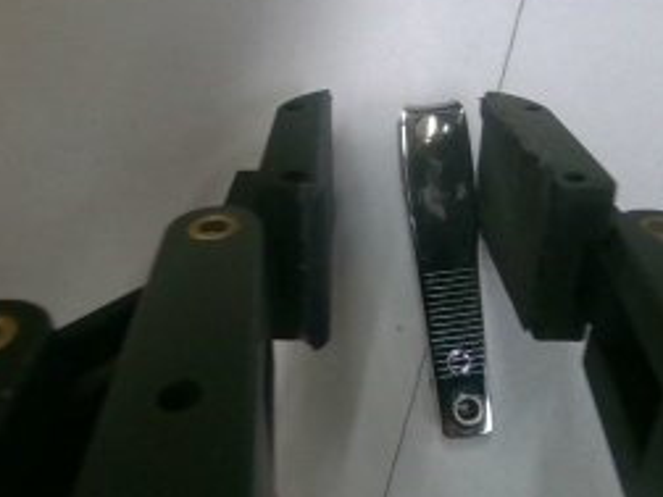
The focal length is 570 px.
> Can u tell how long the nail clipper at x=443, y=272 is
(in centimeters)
5.6 cm
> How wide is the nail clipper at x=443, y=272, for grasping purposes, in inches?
0.4 in
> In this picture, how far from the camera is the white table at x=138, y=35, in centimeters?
11.4 cm
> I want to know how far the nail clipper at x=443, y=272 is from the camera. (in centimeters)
9.8 cm
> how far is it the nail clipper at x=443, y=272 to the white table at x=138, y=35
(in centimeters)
7.6 cm
